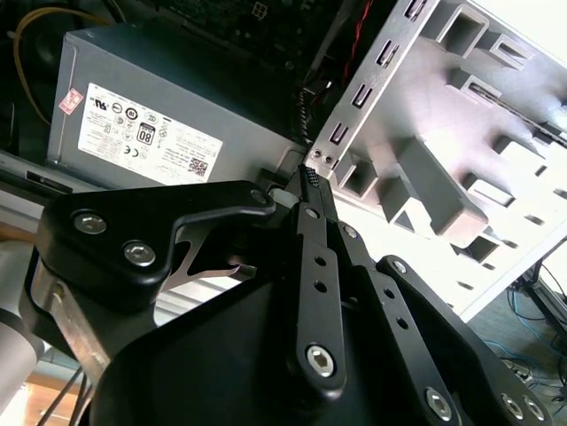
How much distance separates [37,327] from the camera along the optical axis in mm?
86

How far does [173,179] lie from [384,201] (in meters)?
0.247

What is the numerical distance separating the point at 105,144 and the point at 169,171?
39 millimetres

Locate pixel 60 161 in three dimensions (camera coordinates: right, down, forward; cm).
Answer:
(-13.5, -3.0, 21.1)

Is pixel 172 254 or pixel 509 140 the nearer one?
pixel 172 254

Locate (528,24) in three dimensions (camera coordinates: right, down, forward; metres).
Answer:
(0.214, -0.161, 0.302)

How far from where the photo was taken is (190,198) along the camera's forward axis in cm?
10.0

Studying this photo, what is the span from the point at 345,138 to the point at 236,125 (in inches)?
2.38

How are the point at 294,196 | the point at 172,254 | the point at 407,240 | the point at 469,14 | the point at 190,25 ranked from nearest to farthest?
the point at 172,254 < the point at 294,196 < the point at 469,14 < the point at 190,25 < the point at 407,240

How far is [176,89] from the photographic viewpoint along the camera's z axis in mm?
188

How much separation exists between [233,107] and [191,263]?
0.118 metres

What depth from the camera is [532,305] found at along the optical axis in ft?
5.225

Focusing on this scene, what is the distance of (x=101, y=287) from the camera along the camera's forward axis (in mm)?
71

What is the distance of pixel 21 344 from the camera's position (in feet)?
1.254

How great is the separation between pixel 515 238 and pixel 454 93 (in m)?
0.212

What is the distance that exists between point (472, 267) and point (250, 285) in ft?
1.470

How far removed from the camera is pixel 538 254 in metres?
0.438

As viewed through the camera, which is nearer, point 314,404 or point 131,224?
point 314,404

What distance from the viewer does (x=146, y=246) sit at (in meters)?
0.078

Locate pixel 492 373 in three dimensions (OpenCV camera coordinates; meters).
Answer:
(0.051, 0.039, 0.084)

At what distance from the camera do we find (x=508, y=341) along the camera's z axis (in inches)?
67.85

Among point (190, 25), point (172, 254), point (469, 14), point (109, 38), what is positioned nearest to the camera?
point (172, 254)

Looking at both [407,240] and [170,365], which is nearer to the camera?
[170,365]
